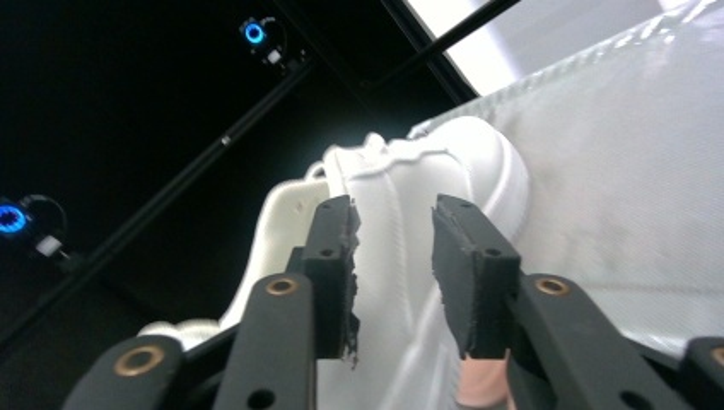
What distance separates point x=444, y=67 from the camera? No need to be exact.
1.4 meters
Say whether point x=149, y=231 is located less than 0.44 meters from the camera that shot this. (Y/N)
N
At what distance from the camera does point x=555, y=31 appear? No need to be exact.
1.3 meters
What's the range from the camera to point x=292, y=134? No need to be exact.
1.3 meters
